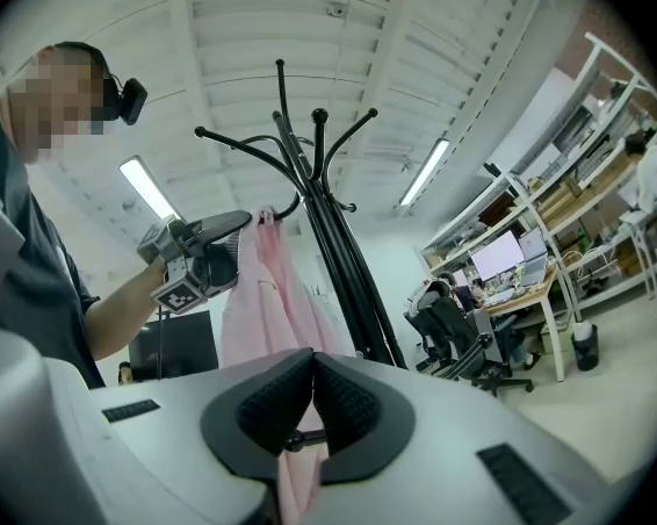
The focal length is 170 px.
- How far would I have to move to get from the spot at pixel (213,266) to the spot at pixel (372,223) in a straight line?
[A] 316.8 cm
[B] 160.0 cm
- [A] 316.8 cm
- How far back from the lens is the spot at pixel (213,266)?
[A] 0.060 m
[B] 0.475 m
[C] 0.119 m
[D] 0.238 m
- [D] 0.238 m
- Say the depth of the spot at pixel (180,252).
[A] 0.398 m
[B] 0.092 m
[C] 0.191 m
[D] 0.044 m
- [C] 0.191 m
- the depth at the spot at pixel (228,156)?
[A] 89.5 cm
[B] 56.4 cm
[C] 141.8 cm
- [C] 141.8 cm
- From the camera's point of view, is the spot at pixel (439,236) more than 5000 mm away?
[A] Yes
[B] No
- [B] No
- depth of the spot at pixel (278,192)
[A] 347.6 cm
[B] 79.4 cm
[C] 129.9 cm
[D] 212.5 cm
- [D] 212.5 cm
